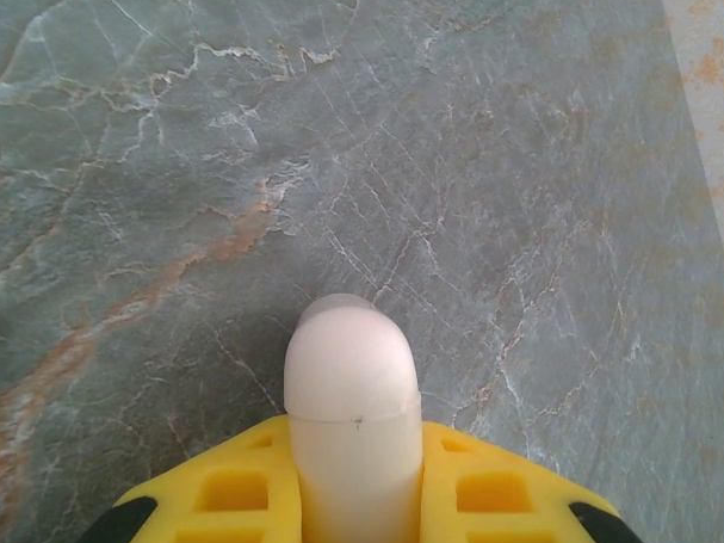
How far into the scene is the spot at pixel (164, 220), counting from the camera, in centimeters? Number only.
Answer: 10.2
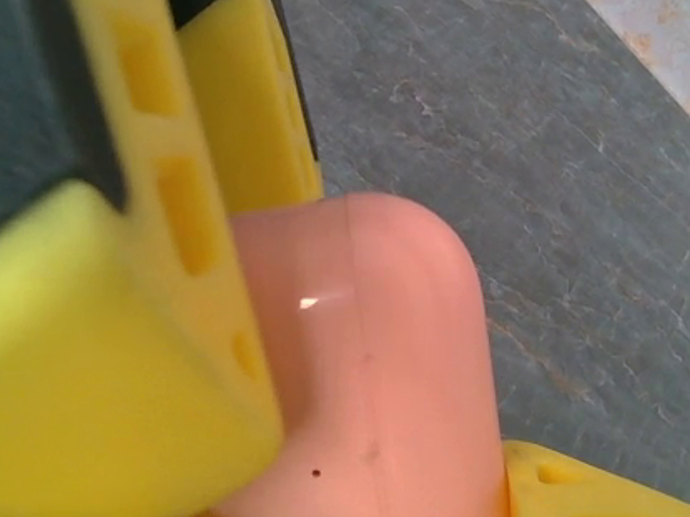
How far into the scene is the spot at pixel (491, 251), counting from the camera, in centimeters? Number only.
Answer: 42.2
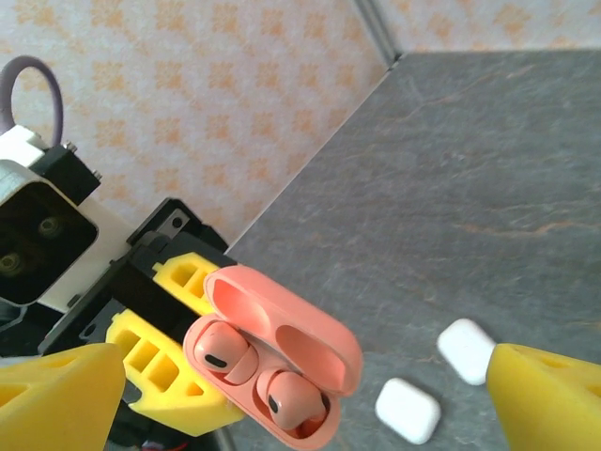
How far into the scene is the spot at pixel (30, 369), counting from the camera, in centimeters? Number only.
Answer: 7.5
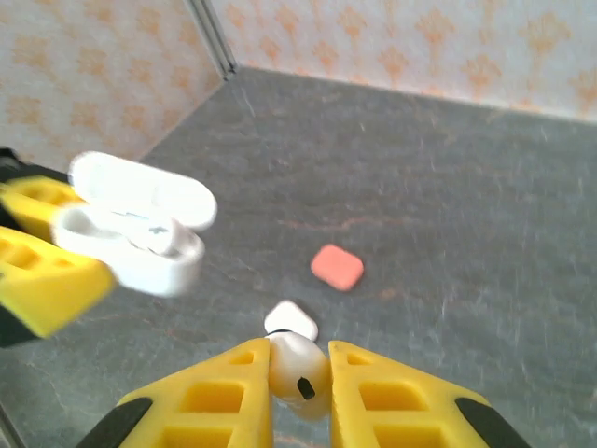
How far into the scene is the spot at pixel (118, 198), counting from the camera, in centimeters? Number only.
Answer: 15.5
